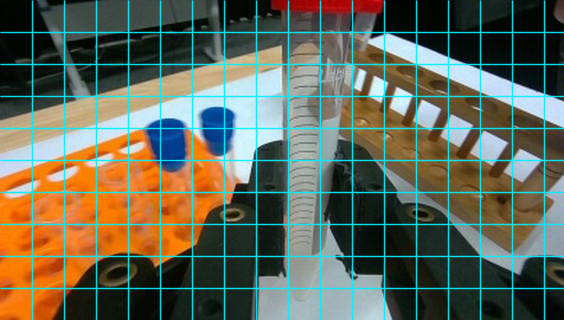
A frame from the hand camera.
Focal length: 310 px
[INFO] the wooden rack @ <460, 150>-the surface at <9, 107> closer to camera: the wooden rack @ <460, 150>
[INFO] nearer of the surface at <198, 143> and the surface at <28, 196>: the surface at <28, 196>
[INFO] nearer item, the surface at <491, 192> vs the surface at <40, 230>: the surface at <40, 230>
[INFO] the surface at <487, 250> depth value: 9.1 in
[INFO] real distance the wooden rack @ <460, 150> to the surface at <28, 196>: 13.1 in
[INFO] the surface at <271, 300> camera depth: 7.6 in
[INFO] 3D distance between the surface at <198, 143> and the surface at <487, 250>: 9.1 in
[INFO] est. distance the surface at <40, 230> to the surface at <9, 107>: 65.7 in
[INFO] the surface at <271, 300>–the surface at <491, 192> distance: 7.9 in
